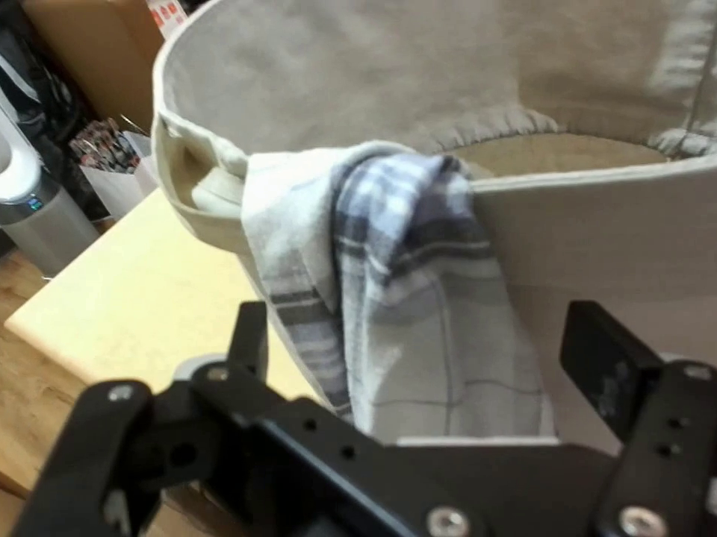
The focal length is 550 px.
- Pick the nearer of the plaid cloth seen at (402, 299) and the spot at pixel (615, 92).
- The plaid cloth seen at (402, 299) is the nearer one.
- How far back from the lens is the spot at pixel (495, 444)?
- Depth: 10.1 centimeters.
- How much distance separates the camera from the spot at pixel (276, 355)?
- Somewhere near 57.8 centimeters.
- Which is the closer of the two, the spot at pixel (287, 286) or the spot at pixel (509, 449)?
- That would be the spot at pixel (509, 449).
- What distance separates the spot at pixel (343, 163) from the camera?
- About 18.2 centimeters from the camera.
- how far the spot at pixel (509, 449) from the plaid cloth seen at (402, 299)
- Approximately 9.1 centimeters.
